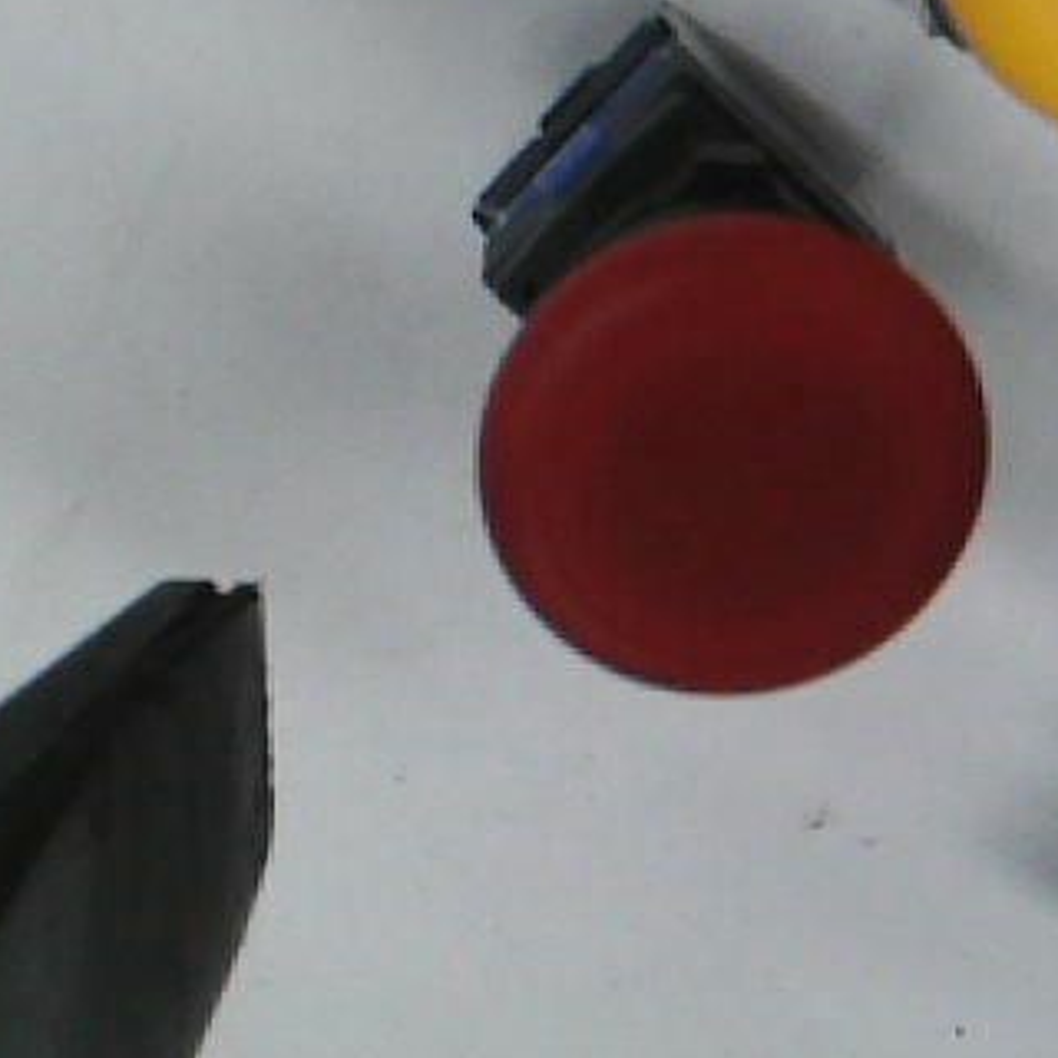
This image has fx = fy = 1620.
Let's figure out how wide the red button at [732, 451] is.
Options: 2.1 cm | 6.7 cm | 3.8 cm | 12.1 cm
3.8 cm
What's the camera depth reading for the red button at [732, 451]?
Options: 4.0 cm | 20.6 cm | 11.9 cm | 6.9 cm
11.9 cm
